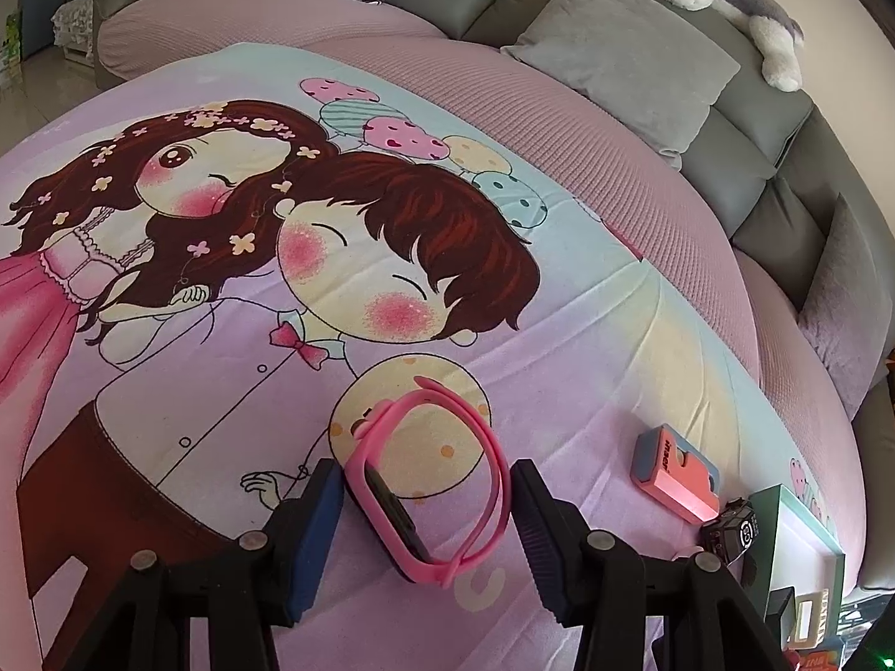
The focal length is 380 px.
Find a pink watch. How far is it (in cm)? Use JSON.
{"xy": [384, 511], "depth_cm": 11.0}
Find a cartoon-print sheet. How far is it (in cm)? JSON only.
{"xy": [176, 297], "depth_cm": 13.7}
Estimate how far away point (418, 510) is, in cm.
13.6
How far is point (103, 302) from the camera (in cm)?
12.2
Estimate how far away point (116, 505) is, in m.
0.10
